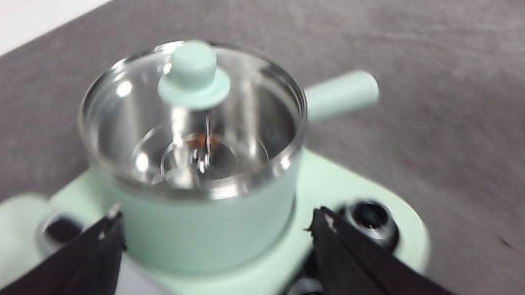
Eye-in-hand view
does the gripper need to shift left to line up with the mint-green knob
a. Yes
b. No
a. Yes
Along the direction of approach, how far does the mint-green knob lie ahead of the tips?
a. 47 millimeters
b. 174 millimeters
c. 91 millimeters
b. 174 millimeters
